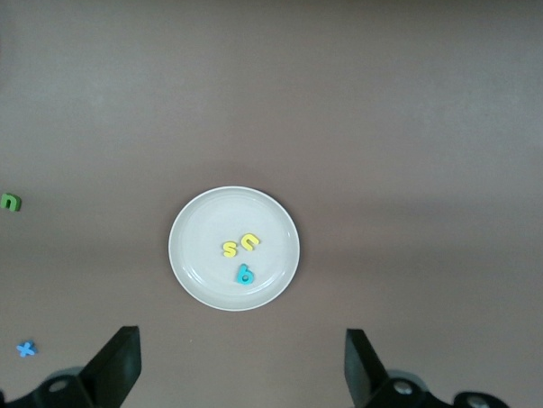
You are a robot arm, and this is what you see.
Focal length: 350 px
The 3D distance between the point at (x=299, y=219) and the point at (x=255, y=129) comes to 6 inches.
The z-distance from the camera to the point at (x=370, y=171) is 21 inches.
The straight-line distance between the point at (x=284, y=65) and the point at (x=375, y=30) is 5 inches.
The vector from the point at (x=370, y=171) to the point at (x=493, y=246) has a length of 9 inches.
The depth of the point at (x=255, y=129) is 20 inches.
